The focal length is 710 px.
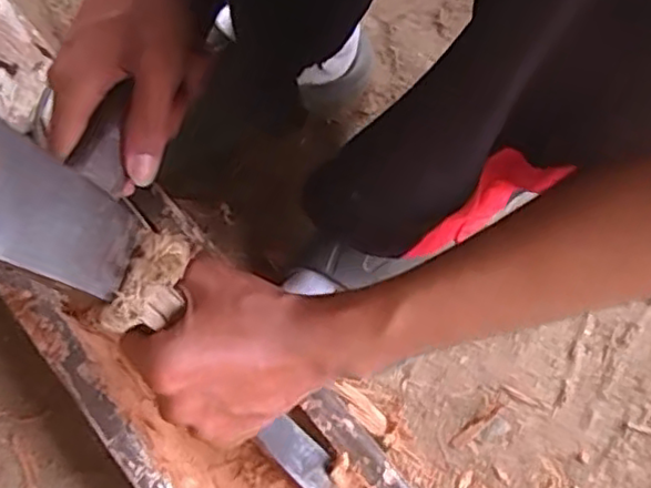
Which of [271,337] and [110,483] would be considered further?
[110,483]

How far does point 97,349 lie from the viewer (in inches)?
18.78

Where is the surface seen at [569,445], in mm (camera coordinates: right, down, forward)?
(176, 145, 531)

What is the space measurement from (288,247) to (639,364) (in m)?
0.28

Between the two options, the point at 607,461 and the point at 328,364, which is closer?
the point at 328,364

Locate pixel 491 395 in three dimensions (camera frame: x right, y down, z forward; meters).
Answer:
(0.122, 0.111, 0.537)

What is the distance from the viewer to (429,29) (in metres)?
0.64

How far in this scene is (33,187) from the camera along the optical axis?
0.34 metres

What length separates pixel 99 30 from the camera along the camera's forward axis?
363 millimetres

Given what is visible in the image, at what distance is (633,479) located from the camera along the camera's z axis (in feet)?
1.71

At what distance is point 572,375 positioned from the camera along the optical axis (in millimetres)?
548

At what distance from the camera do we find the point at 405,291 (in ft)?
1.22

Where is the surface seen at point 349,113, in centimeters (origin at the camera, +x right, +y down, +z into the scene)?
(2.1, -11.1, 60.1)

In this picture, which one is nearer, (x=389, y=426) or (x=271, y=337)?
(x=271, y=337)

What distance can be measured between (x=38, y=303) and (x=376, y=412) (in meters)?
0.25

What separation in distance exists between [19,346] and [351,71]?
0.34 meters

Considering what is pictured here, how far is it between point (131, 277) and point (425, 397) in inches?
10.22

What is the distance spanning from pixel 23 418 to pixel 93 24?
0.30m

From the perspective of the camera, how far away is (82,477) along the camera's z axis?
0.51m

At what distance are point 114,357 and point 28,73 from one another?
0.23m

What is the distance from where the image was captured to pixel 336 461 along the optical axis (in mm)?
455
